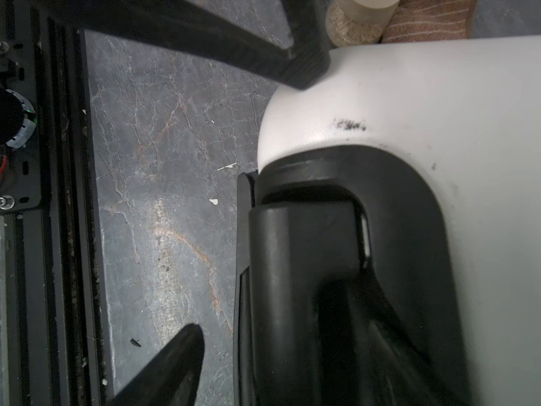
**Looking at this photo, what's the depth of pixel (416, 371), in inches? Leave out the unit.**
2.4

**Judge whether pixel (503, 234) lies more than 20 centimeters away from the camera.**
No.

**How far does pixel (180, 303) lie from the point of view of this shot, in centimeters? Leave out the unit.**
27.8

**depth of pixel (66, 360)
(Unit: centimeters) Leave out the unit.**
27.0

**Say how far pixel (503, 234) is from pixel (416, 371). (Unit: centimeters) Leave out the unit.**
5.5

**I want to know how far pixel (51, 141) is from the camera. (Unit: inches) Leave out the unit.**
11.8

